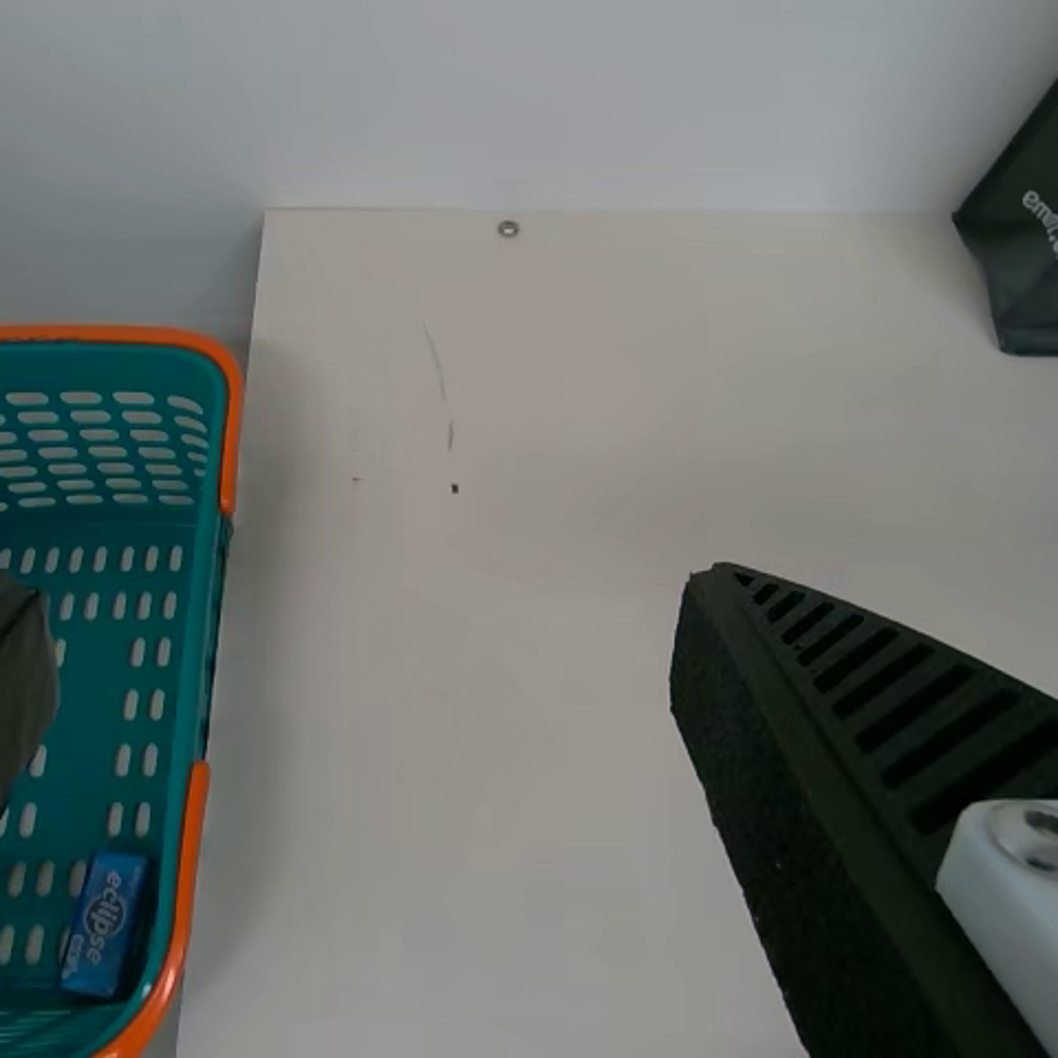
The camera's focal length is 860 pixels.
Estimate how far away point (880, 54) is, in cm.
50.6
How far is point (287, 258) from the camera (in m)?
0.585
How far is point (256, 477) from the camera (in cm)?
50.7
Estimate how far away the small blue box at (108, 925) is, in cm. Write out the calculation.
True span ≈ 3.7 cm
Edge pixels: (74, 917), (132, 931)
Apparent span = sqrt((132 - 74)^2 + (931 - 917)^2) = 60 px
Depth = focal length * true span / apparent span = 860 * 3.7 / 60 = 53.0 cm
